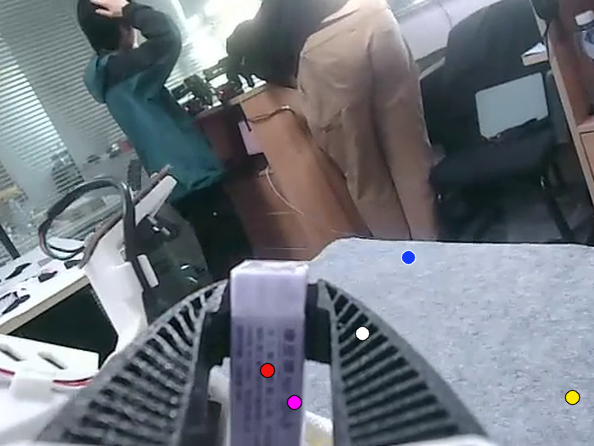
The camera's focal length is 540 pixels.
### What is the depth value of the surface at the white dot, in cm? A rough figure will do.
Estimated at 11 cm.

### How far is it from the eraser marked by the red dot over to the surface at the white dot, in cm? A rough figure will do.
Estimated: 3 cm.

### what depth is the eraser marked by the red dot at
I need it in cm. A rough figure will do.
Its depth is about 12 cm.

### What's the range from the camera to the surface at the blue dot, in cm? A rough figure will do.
Maybe 63 cm.

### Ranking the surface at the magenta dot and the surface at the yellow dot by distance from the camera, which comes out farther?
The surface at the yellow dot is farther.

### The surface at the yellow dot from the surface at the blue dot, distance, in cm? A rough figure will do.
Best guess: 28 cm.

